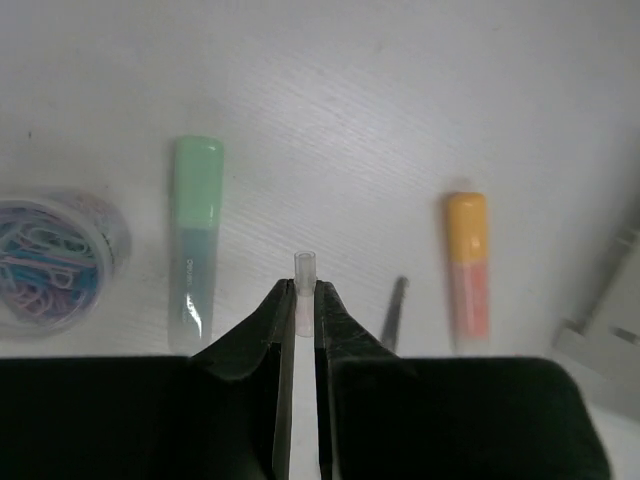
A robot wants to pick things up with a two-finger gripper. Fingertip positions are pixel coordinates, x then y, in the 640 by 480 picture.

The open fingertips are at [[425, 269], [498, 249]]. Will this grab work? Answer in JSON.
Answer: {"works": true}

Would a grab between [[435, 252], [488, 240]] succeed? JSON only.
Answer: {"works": true}

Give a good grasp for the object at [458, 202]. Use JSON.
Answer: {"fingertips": [[437, 289], [492, 270]]}

